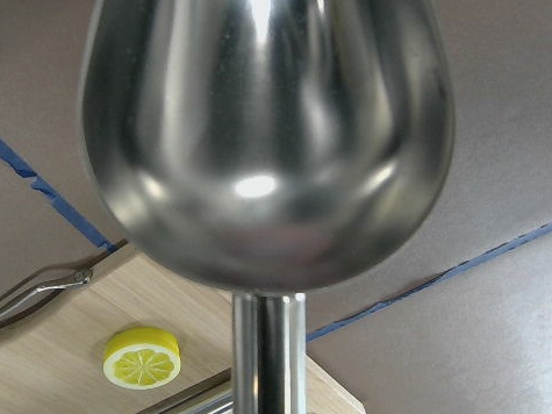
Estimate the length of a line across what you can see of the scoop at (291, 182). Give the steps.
Real size ≈ 7.6 cm
Edge pixels: (95, 182), (444, 182)
Size in pixels = 444 - 95 = 349 px
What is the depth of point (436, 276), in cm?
44.7
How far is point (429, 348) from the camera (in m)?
0.51
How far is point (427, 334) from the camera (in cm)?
49.4
